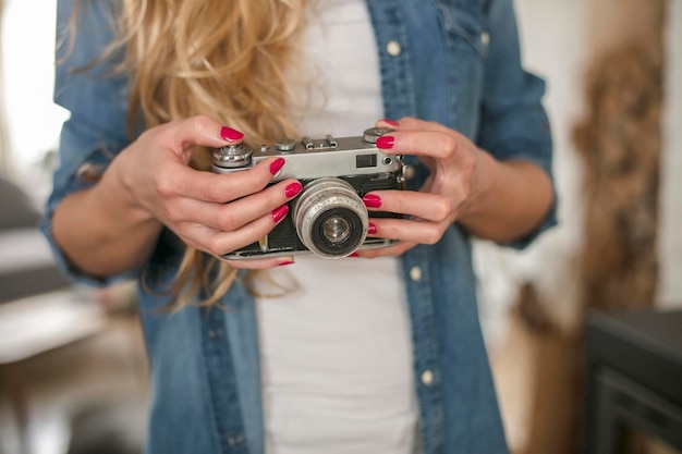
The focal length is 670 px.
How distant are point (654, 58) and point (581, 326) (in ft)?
2.19

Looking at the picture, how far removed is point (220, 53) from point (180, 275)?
0.23 metres

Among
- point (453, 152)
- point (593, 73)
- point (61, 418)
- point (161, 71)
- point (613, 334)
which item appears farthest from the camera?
point (61, 418)

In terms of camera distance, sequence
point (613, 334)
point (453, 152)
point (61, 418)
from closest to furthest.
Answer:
point (453, 152)
point (613, 334)
point (61, 418)

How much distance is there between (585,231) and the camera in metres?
1.62

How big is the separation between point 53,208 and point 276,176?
32 cm

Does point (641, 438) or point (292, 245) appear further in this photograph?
point (641, 438)

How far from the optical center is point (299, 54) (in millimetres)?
674

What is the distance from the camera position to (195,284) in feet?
2.27

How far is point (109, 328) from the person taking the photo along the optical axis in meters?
3.53

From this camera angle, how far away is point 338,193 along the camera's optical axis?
1.75ft

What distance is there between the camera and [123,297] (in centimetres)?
372

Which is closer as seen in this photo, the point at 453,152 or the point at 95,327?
the point at 453,152

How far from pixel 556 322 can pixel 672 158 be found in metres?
0.48

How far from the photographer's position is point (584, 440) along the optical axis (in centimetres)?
130

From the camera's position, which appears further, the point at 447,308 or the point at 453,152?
the point at 447,308

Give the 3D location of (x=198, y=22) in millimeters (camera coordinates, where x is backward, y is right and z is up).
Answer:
(-643, -137, 197)

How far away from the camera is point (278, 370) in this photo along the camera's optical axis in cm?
69

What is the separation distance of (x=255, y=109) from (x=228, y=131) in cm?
13

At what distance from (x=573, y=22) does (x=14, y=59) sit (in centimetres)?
375

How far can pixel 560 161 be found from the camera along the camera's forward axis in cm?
165

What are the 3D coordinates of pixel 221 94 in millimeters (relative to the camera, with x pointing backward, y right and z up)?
(-648, -116, 129)

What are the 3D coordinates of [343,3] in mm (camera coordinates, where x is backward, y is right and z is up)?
(-695, 3, 233)
